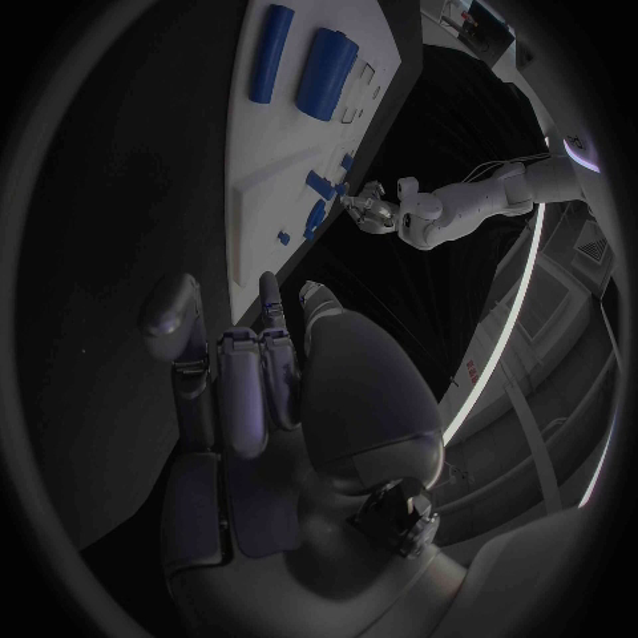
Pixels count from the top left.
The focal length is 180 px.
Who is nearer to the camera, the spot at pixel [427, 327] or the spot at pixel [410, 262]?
spot at pixel [410, 262]
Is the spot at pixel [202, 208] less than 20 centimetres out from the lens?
Yes
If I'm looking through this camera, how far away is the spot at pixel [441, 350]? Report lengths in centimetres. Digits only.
104.8
